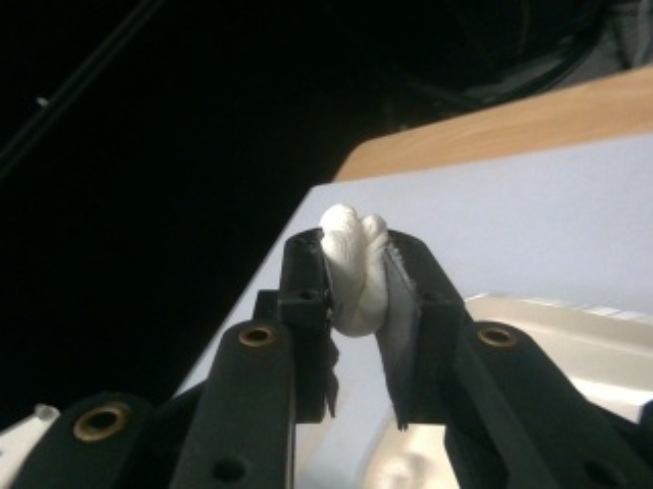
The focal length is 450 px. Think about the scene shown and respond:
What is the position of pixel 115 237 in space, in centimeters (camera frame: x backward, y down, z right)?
(-92.6, -1.5, -45.2)

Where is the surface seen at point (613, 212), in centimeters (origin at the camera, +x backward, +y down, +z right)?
(-27.4, -1.9, 17.3)

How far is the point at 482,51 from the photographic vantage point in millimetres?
1416

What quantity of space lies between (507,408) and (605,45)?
1.640 m

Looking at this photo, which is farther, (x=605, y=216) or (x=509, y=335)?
(x=605, y=216)

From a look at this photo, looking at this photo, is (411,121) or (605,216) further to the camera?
(411,121)

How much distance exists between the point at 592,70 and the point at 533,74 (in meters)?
0.176

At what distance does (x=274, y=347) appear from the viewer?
0.220 feet

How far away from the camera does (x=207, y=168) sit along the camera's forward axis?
1030 millimetres

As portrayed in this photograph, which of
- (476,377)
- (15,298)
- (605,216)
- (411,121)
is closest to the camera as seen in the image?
(476,377)

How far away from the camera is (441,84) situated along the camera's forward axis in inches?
59.61

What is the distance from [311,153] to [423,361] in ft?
3.751

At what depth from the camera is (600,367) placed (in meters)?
0.223

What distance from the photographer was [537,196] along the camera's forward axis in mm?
323

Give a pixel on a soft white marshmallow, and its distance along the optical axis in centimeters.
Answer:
(356, 267), 9.9 centimeters

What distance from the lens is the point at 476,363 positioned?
2.59 inches

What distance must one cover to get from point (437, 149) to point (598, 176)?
20.6 cm

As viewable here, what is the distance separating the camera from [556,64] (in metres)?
1.427
